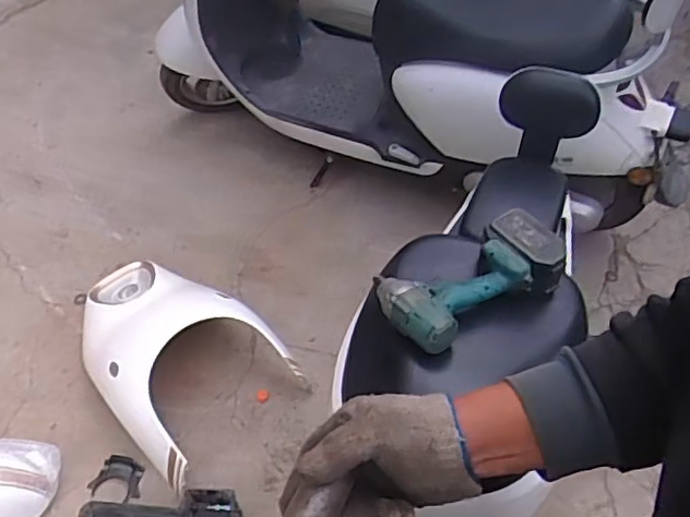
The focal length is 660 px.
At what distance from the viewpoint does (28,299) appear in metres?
1.906

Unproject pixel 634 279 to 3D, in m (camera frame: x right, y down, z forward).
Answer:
(0.909, 0.067, 2.056)

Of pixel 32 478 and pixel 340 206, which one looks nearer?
pixel 32 478

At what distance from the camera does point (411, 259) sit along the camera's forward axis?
102.2 centimetres

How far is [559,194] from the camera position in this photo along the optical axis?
128.0 centimetres

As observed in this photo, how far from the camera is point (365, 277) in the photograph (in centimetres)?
196.7

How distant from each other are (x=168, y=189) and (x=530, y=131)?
1378 mm

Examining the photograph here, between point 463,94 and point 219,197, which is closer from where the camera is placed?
point 463,94

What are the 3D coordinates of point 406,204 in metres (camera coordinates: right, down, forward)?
(0.203, -0.178, 2.161)

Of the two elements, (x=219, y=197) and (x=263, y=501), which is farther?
(x=219, y=197)

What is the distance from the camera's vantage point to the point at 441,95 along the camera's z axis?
164.5 cm

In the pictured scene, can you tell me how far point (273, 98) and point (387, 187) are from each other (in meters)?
0.471

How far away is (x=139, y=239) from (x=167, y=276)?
14.42 inches

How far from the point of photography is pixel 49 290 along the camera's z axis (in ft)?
6.297

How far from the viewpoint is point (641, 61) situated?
5.043 ft

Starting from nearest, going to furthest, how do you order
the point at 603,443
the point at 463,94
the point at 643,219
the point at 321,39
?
the point at 603,443, the point at 463,94, the point at 643,219, the point at 321,39

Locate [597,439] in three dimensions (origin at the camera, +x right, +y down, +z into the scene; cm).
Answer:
(19.2, 13.8, 49.9)

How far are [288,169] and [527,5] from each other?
106.0 cm

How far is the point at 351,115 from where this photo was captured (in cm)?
204.0

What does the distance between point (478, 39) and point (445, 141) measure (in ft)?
0.887

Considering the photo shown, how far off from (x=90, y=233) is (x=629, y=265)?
5.655 feet

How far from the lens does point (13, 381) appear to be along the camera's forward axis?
1.713 meters

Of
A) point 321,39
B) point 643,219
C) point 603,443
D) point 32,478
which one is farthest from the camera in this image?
point 321,39
